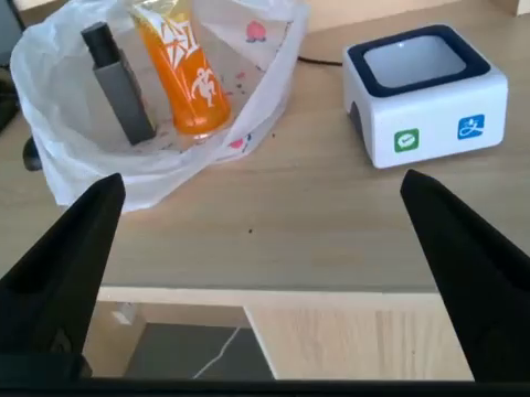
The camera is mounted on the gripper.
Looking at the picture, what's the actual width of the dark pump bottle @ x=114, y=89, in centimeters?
about 3.7 cm
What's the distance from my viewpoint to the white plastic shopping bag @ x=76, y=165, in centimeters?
about 35.7 cm
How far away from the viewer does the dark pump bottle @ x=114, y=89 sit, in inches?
about 16.7 in
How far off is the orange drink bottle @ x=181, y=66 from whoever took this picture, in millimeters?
about 355 mm
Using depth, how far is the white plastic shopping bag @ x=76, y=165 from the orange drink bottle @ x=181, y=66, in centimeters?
about 14.2 cm
